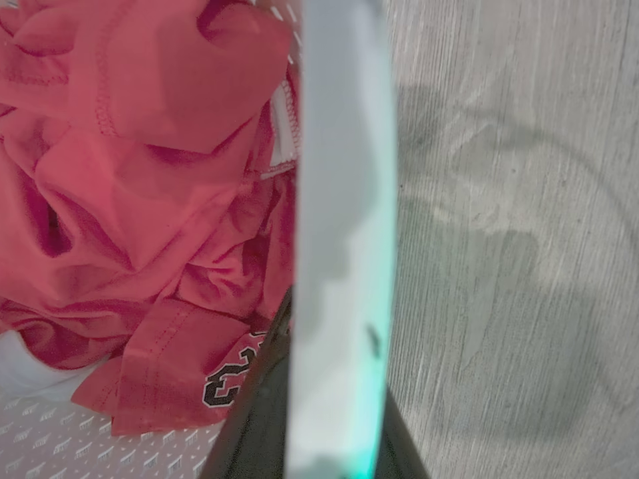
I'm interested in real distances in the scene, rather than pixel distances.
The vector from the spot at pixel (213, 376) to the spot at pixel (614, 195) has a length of 0.239 metres.
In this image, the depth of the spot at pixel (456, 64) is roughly 0.183 metres.
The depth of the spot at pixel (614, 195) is 0.184 metres.
